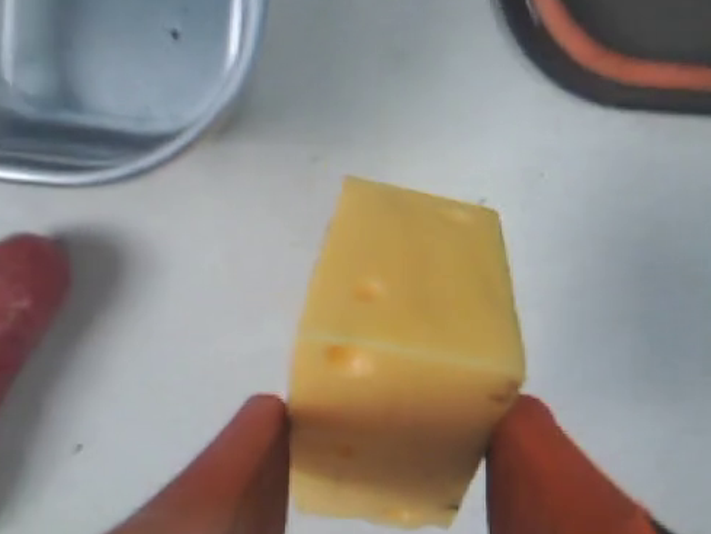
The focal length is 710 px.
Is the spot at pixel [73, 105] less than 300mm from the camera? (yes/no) yes
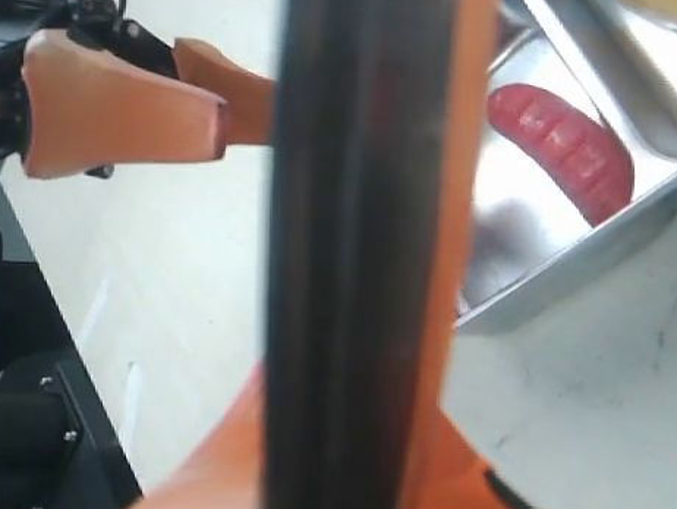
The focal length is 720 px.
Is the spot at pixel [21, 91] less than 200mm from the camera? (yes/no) no
